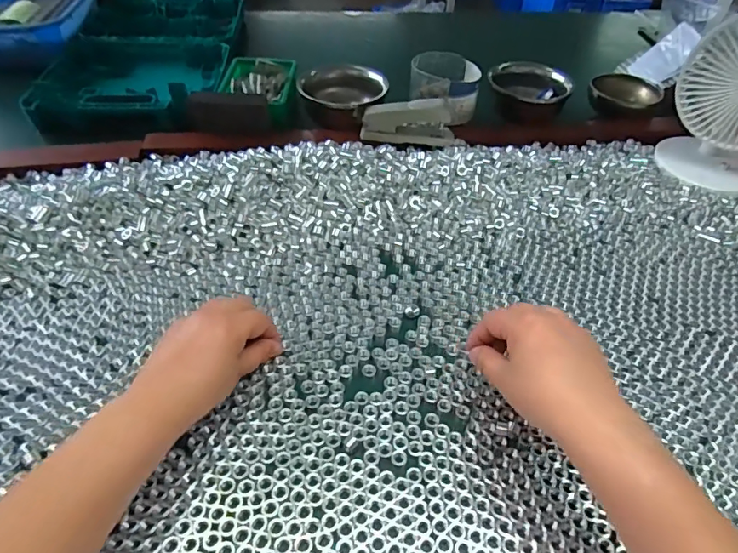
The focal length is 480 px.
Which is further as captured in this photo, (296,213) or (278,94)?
(278,94)

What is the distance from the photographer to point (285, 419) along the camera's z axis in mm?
392

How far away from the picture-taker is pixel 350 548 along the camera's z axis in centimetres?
32.4

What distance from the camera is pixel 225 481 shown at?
1.171 ft

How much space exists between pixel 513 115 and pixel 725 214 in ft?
1.030

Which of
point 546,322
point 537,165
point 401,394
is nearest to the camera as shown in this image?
point 546,322

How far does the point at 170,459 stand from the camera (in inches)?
14.45

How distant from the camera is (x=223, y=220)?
0.533m

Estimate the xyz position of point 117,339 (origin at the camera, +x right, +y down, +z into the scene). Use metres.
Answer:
(-0.222, 0.056, 0.447)

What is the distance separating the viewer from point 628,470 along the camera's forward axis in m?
0.259

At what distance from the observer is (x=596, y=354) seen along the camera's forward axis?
1.027 feet

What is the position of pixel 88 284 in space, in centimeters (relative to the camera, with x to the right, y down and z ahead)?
(-27.3, 0.8, 49.3)

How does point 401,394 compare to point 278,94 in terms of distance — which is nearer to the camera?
point 401,394

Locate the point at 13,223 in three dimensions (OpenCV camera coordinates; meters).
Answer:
(-0.355, -0.053, 0.509)

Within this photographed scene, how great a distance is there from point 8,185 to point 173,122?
209 millimetres

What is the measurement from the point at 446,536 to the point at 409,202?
14.09 inches

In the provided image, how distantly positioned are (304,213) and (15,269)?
0.284 m

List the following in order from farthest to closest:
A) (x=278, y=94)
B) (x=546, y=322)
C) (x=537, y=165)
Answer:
(x=278, y=94) → (x=537, y=165) → (x=546, y=322)

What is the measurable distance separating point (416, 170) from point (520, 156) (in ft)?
0.467

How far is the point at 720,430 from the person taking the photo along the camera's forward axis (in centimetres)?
37.8

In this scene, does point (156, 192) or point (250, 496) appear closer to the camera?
point (250, 496)

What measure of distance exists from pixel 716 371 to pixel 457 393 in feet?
0.788

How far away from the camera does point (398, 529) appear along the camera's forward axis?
0.331 m
